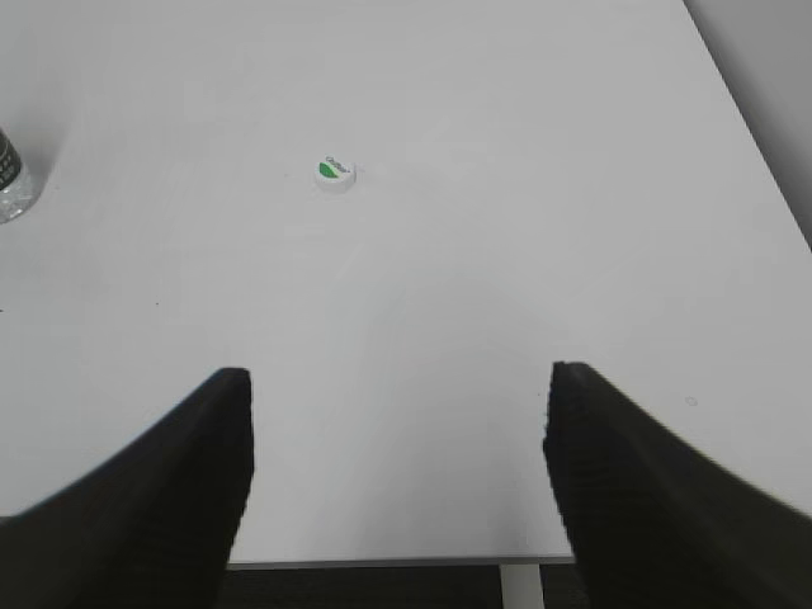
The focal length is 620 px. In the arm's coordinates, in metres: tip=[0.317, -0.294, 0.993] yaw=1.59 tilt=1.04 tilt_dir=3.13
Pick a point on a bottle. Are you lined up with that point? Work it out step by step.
Bottle: pixel (18, 193)
Going straight down, the gripper lands at: (371, 599)
Error right in the image ≈ -0.253 m
Error up in the image ≈ 0.260 m
Image right, in the arm's axes = (cos(yaw), sin(yaw)) = (cos(1.59), sin(1.59)) = (-0.019, 1.000)
Image up, in the arm's axes = (-sin(yaw), cos(yaw)) = (-1.000, -0.019)
Move = error right × image right + error up × image up = -0.253 × (-0.019, 1.000) + 0.260 × (-1.000, -0.019) = (-0.255, -0.258) m
New position = tip + move = (0.317, -0.294) + (-0.255, -0.258) = (0.062, -0.552) m
Length of the move = √((-0.255)² + (-0.258)²) = 0.363 m
Lined up (within 0.02 m)? 0.363 ≥ 0.02, so no
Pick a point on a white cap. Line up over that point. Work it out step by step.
White cap: pixel (334, 174)
Going straight down, the gripper lands at: (371, 599)
Error right in the image ≈ -0.034 m
Error up in the image ≈ 0.284 m
Image right, in the arm's axes = (cos(yaw), sin(yaw)) = (cos(1.59), sin(1.59)) = (-0.019, 1.000)
Image up, in the arm's axes = (-sin(yaw), cos(yaw)) = (-1.000, -0.019)
Move = error right × image right + error up × image up = -0.034 × (-0.019, 1.000) + 0.284 × (-1.000, -0.019) = (-0.283, -0.039) m
New position = tip + move = (0.317, -0.294) + (-0.283, -0.039) = (0.034, -0.333) m
Length of the move = √((-0.283)² + (-0.039)²) = 0.286 m
Lined up before the move (within 0.02 m)? 0.286 ≥ 0.02, so no
